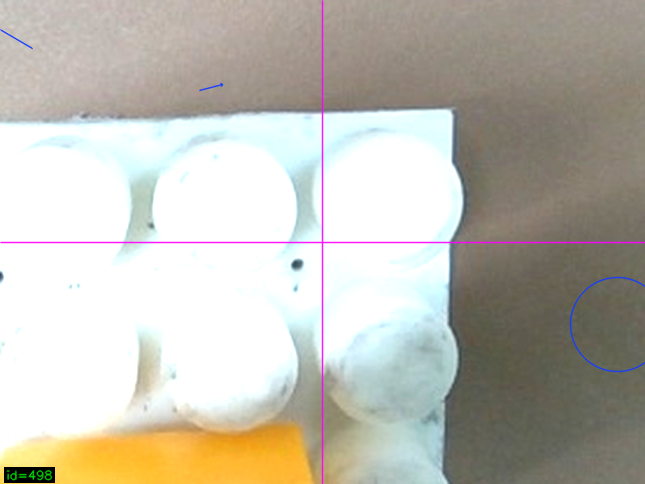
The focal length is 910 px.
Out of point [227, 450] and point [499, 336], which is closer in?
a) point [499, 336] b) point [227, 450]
b
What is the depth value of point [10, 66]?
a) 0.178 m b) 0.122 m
a
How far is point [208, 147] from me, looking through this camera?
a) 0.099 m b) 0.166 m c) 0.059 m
b
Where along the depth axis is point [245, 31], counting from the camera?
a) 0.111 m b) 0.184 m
b
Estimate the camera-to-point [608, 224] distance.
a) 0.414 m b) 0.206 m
b
